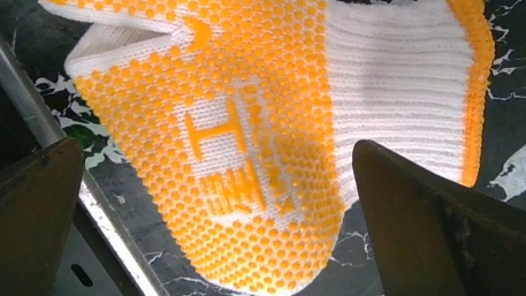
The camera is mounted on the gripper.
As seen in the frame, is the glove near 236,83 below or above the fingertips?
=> Above
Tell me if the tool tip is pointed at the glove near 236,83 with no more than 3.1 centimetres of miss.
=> Yes
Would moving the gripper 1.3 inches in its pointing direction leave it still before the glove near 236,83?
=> No
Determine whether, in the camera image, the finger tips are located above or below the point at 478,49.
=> Below
